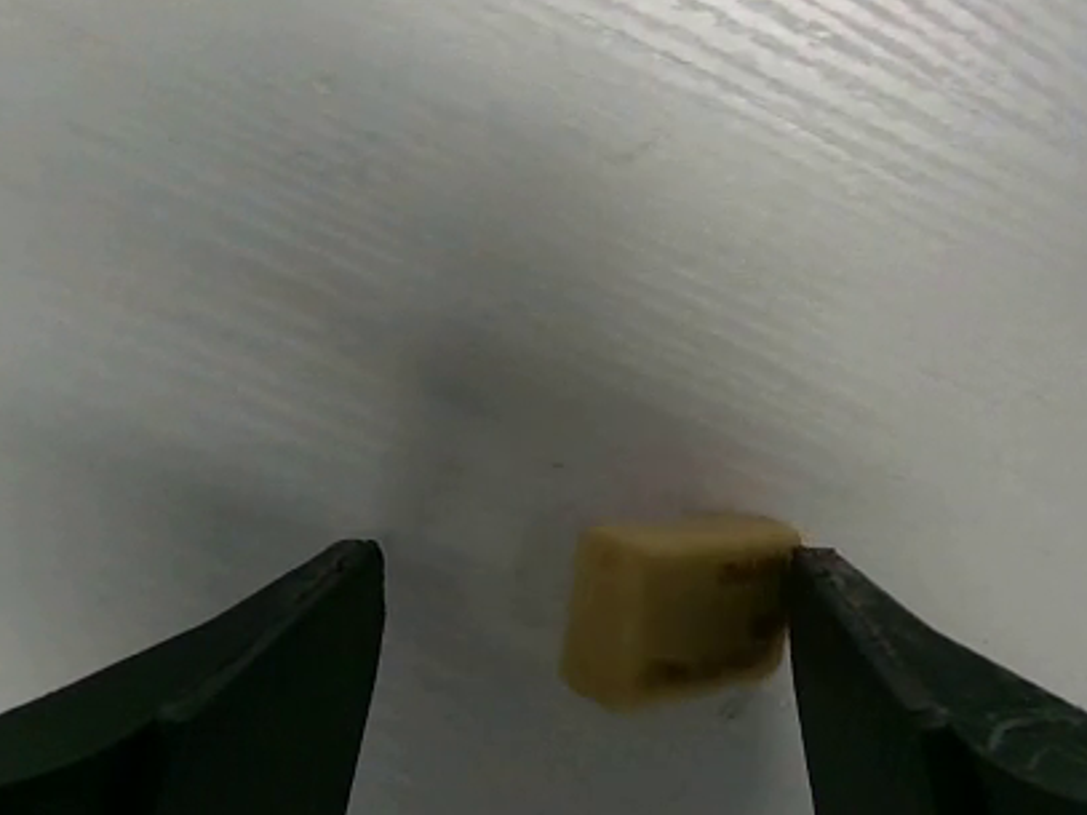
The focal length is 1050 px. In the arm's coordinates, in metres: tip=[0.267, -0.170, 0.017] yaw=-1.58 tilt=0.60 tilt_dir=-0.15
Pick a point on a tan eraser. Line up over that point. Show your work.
Tan eraser: pixel (677, 613)
Spot straight below the gripper: (580, 569)
Error right in the picture ≈ 0.013 m
Error up in the picture ≈ -0.004 m
Picture right, in the arm's axes = (cos(yaw), sin(yaw)) = (cos(-1.58), sin(-1.58)) = (-0.009, -1.000)
Picture up, in the arm's axes = (-sin(yaw), cos(yaw)) = (1.000, -0.009)
Move = error right × picture right + error up × picture up = 0.013 × (-0.009, -1.000) + (-0.004) × (1.000, -0.009) = (-0.004, -0.013) m
Target = tip + move = (0.267, -0.170) + (-0.004, -0.013) = (0.263, -0.183) m
Distance to move = √((-0.004)² + (-0.013)²) = 0.014 m
Lined up before the move (within 0.02 m)? 0.014 < 0.02, so yes
